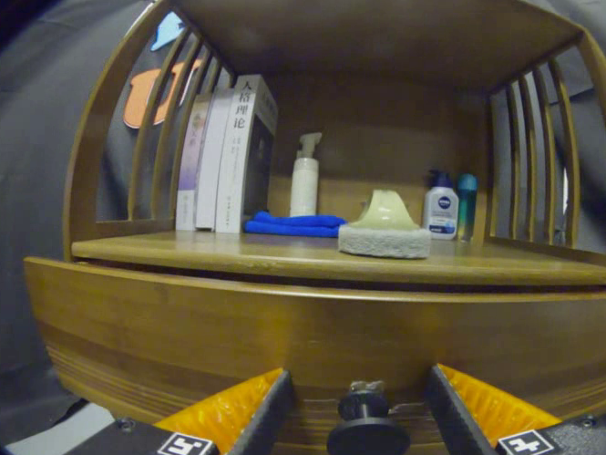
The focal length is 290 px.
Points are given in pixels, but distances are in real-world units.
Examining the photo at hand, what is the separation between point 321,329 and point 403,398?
0.229 feet

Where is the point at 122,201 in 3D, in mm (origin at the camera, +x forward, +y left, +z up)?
(840, 612, 118)

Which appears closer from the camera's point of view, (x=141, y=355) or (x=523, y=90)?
(x=141, y=355)

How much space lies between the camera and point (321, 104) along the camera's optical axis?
0.53 meters

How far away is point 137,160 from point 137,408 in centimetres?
29.8

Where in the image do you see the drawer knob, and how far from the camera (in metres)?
(367, 432), 0.091 metres

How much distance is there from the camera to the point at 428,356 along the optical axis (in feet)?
0.43

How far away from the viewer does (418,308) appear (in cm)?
13.1

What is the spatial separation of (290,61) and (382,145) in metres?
0.27

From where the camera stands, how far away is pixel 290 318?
14.1 cm

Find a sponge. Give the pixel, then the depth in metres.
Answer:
(385, 240), 0.198 metres

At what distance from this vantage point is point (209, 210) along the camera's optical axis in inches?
15.48

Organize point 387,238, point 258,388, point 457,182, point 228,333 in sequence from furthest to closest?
point 457,182, point 387,238, point 228,333, point 258,388

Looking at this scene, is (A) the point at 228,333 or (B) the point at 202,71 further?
(B) the point at 202,71

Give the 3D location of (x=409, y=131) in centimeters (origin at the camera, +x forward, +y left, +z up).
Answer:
(50.8, -19.3, 21.6)

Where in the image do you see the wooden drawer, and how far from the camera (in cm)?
[223, 336], 14.7 cm

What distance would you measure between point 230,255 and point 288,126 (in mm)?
424

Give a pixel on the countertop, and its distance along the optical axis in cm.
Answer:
(278, 258), 18.3 cm

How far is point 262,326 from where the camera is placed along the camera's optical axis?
0.470ft

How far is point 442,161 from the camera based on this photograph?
500mm

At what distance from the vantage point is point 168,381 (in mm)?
154
